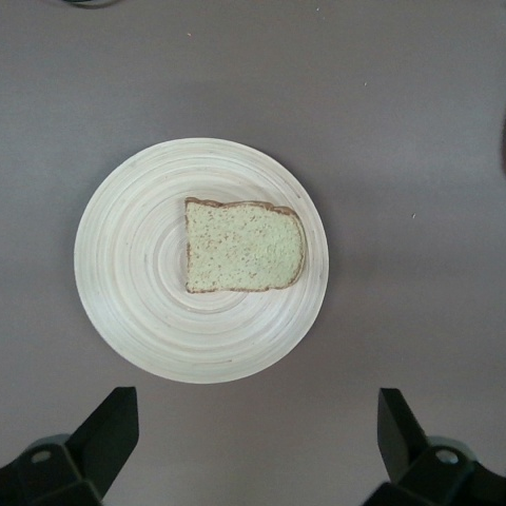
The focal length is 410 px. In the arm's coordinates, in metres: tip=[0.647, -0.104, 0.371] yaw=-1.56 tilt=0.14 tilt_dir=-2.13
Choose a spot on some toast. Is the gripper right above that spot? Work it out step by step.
Toast: pixel (244, 246)
Spot straight below the gripper: (243, 264)
Offset right in the picture ≈ 0.002 m
Offset up in the picture ≈ 0.022 m
Picture right, in the arm's axes = (cos(yaw), sin(yaw)) = (cos(-1.56), sin(-1.56)) = (0.011, -1.000)
Picture up, in the arm's axes = (-sin(yaw), cos(yaw)) = (1.000, 0.011)
Move = offset right · picture right + offset up · picture up = 0.002 · (0.011, -1.000) + 0.022 · (1.000, 0.011) = (0.022, -0.002) m
New position = tip + move = (0.647, -0.104) + (0.022, -0.002) = (0.669, -0.106) m
Distance to move = √(0.022² + (-0.002)²) = 0.022 m
Lined up (within 0.02 m)? 0.022 ≥ 0.02, so no
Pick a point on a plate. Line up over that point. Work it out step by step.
Plate: pixel (134, 265)
Spot straight below the gripper: (243, 264)
Offset right in the picture ≈ -0.133 m
Offset up in the picture ≈ 0.000 m
Picture right, in the arm's axes = (cos(yaw), sin(yaw)) = (cos(-1.56), sin(-1.56)) = (0.011, -1.000)
Picture up, in the arm's axes = (-sin(yaw), cos(yaw)) = (1.000, 0.011)
Move = offset right · picture right + offset up · picture up = -0.133 · (0.011, -1.000) + 0.000 · (1.000, 0.011) = (-0.001, 0.133) m
New position = tip + move = (0.647, -0.104) + (-0.001, 0.133) = (0.646, 0.029) m
Distance to move = √((-0.001)² + 0.133²) = 0.133 m
Lined up before moving (within 0.02 m)? 0.133 ≥ 0.02, so no
